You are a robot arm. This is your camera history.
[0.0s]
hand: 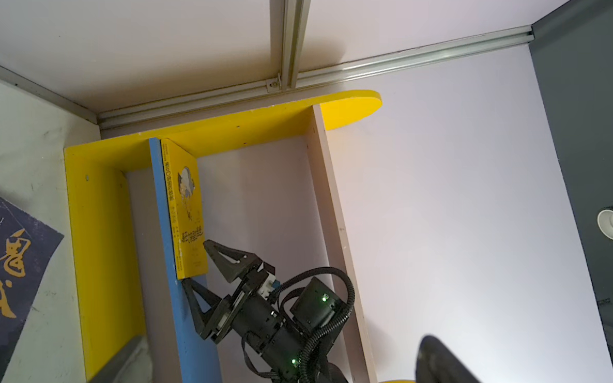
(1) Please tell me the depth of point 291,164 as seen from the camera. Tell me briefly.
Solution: It's roughly 29.6 inches from the lens.
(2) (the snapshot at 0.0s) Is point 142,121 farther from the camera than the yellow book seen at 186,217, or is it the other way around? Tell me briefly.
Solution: Point 142,121 is more distant.
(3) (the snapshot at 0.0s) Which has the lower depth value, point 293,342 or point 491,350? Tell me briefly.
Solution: Point 293,342 is closer to the camera.
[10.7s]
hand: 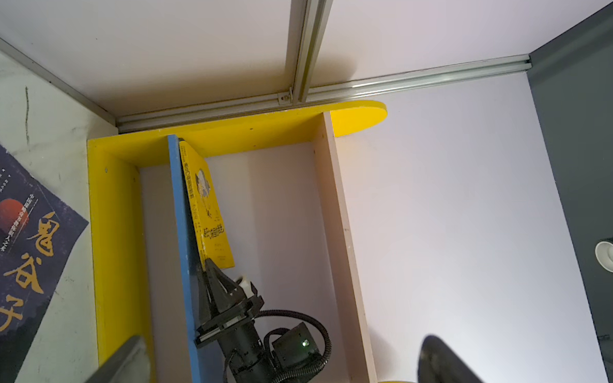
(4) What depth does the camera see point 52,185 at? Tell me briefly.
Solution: 17.8 inches or so.
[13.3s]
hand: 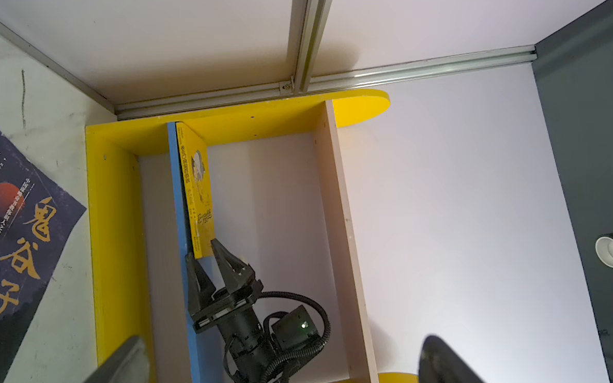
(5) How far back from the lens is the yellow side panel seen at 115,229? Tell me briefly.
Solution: Roughly 23.4 inches from the viewpoint.
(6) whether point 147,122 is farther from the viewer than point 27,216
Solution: yes
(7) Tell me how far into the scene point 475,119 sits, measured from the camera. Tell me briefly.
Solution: Somewhere near 32.1 inches.
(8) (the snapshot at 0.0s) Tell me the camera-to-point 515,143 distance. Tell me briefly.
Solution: About 31.2 inches from the camera.
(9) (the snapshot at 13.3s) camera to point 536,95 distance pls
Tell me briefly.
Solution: That's 32.7 inches.
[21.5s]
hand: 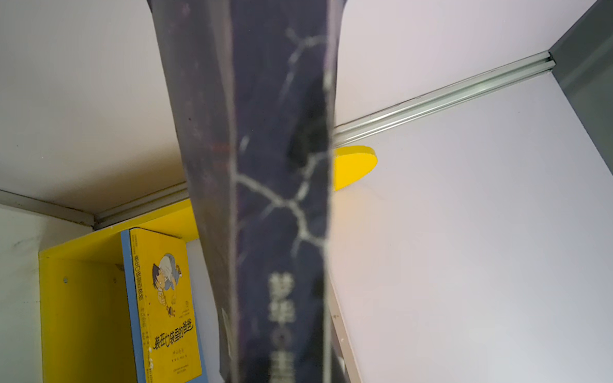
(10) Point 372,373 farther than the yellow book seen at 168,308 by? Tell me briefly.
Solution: My estimate is 3.6 inches.
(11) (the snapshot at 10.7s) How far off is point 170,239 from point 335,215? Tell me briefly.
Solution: That's roughly 14.4 inches.
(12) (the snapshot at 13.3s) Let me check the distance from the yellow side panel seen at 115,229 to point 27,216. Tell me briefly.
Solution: My estimate is 9.3 inches.
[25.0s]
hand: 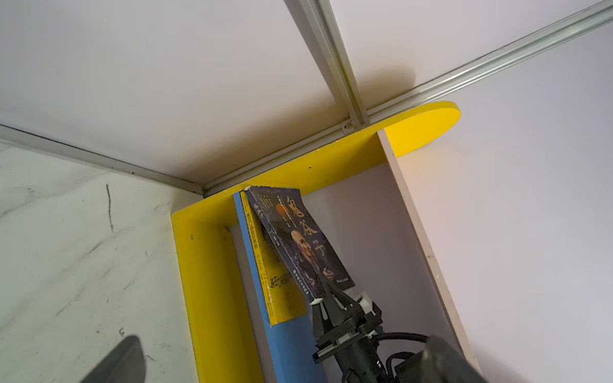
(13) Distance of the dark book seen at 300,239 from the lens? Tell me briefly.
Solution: Somewhere near 23.8 inches.
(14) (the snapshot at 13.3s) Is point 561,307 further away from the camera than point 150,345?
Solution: yes
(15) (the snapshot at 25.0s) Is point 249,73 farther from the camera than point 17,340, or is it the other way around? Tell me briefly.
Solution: I'd go with point 249,73.
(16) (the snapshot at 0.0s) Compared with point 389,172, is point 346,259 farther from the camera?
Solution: no
